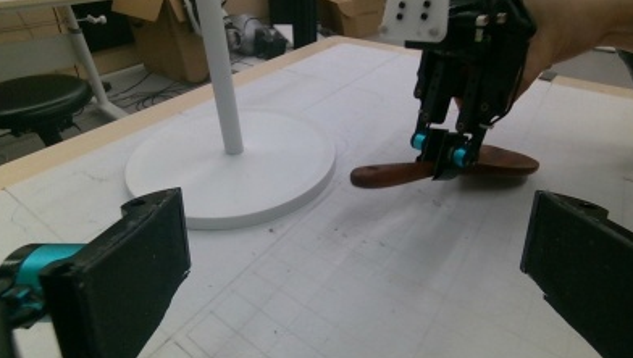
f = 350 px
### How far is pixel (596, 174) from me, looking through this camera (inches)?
Estimated at 14.4 inches.

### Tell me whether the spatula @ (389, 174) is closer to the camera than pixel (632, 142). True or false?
true

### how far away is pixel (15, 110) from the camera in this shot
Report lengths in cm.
It's 94.7 centimetres away.

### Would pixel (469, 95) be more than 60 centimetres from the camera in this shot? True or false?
false

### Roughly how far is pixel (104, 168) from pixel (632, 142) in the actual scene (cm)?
About 61.0 centimetres.

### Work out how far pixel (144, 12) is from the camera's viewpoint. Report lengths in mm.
Estimated at 1951 millimetres.

